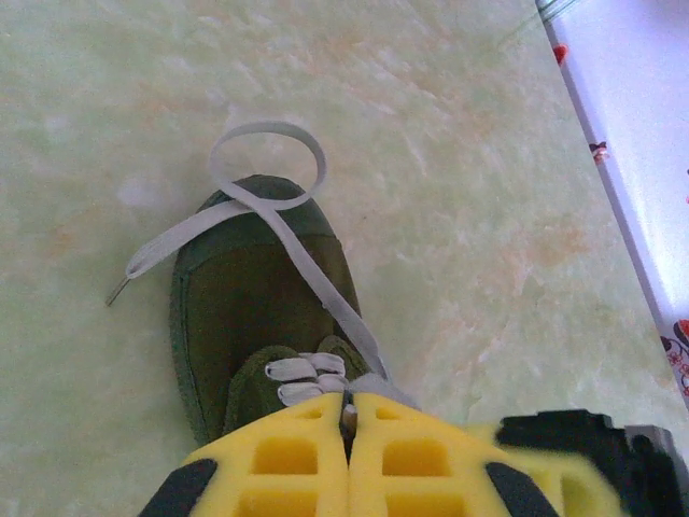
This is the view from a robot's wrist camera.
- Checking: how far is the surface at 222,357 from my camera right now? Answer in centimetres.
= 18.6
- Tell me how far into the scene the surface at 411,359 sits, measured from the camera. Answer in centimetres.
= 29.7
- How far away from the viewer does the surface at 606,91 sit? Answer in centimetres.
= 64.4
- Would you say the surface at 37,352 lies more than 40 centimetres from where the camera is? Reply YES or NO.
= NO.
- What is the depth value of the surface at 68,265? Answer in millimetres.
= 189
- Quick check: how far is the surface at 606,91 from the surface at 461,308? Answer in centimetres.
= 52.3
